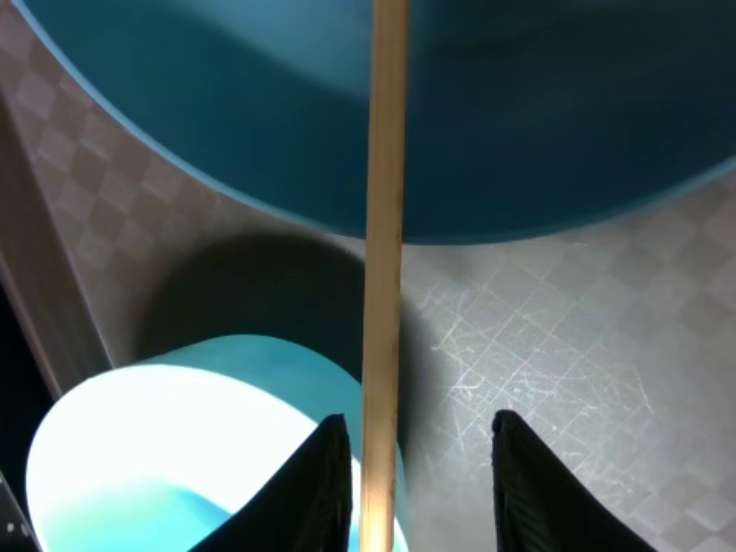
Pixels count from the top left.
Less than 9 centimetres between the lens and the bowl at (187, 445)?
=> No.
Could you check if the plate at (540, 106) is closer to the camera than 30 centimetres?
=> Yes.
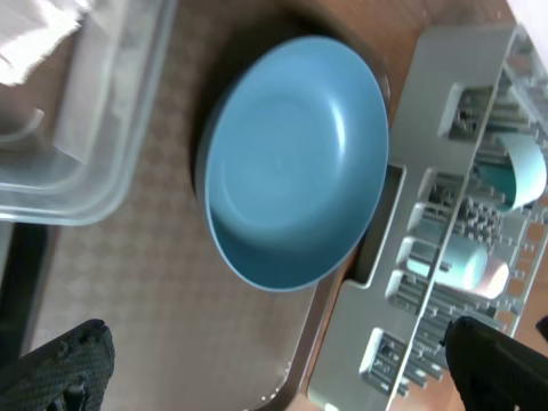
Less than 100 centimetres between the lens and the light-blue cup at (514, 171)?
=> Yes.
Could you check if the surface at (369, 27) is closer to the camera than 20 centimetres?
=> No.
